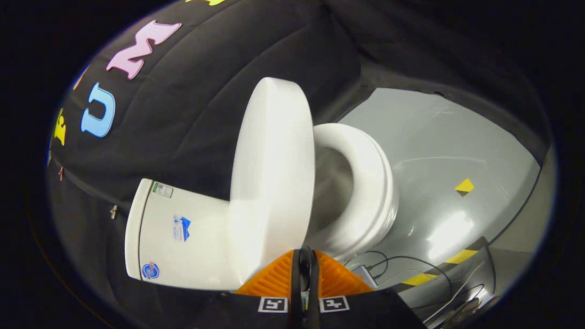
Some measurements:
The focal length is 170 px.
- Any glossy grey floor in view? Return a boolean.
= true
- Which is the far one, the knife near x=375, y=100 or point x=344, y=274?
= not visible
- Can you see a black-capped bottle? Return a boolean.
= false
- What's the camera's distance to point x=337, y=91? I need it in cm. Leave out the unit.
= 81.8
